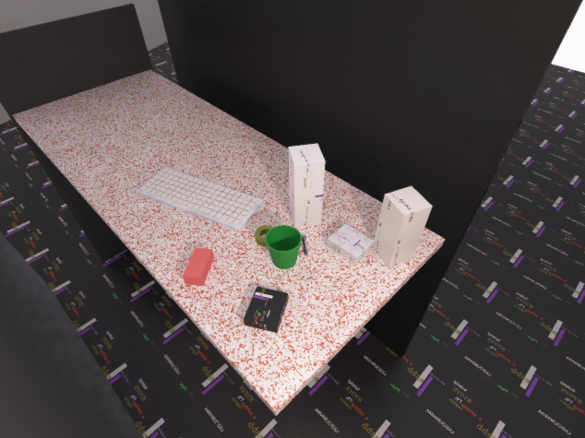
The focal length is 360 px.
From the cup located at (x=283, y=242), how far is the block located at (x=198, y=266) in metres? No need to be exact. Return JSON. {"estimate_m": 0.21}
Is the box located at (x=266, y=309) more remote from the camera than the cup located at (x=283, y=242)? Return JSON. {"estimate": false}
How far away from the viewer does the block located at (x=198, y=266) sit in metres? No need to be exact. Return JSON. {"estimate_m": 0.82}
How far is pixel (x=471, y=413) located from the box located at (x=266, y=309) in metres? No need to be exact. Return JSON. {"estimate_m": 1.23}
For this image, determine the depth of pixel (x=471, y=413). Measure in metres. No need to be exact. Return JSON. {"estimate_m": 1.44}
